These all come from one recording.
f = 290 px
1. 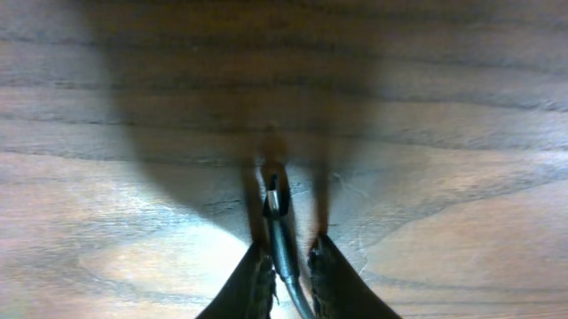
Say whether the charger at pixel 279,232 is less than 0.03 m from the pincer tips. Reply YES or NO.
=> YES.
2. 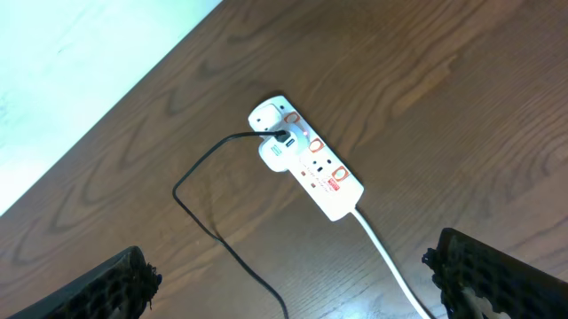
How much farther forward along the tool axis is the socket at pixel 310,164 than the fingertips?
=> Measured along the approach axis, the fingertips are short of the socket at pixel 310,164 by 0.313 m.
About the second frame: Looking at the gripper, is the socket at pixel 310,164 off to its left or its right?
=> Horizontally, the socket at pixel 310,164 is offset from the gripper to the right.
